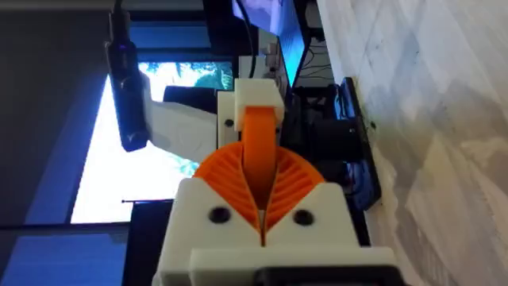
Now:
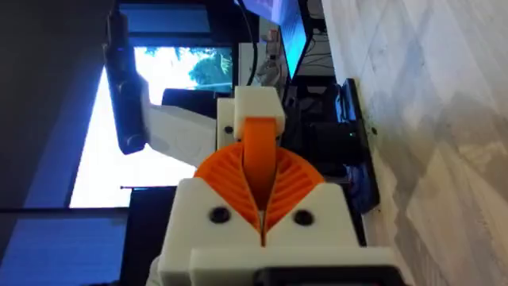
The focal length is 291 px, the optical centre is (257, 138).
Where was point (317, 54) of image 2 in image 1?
[316, 66]
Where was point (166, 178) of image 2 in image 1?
[166, 190]
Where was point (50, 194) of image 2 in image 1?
[52, 209]
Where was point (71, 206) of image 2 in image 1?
[72, 221]
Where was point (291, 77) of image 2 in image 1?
[291, 87]
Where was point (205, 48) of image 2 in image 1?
[206, 63]
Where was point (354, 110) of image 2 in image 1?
[353, 107]
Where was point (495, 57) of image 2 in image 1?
[487, 36]
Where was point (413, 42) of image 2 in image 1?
[408, 34]
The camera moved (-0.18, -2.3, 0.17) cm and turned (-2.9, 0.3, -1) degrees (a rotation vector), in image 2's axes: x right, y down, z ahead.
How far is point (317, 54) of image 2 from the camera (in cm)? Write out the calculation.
Match in image 1: (316, 66)
Lens distortion: small
Without the rotation = (316, 66) rotated by (2.9, -0.3, 1) degrees = (317, 51)
Parallax in y = 51 − 54 = -3 px, too small to triangulate
Depth by eye ≈ 276.9 cm
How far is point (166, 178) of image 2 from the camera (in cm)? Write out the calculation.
Match in image 1: (166, 190)
Lens distortion: small
Without the rotation = (166, 190) rotated by (2.9, -0.3, 1) degrees = (164, 173)
Parallax in y = 173 − 178 = -5 px, too small to triangulate
Depth by eye ≈ 256.3 cm
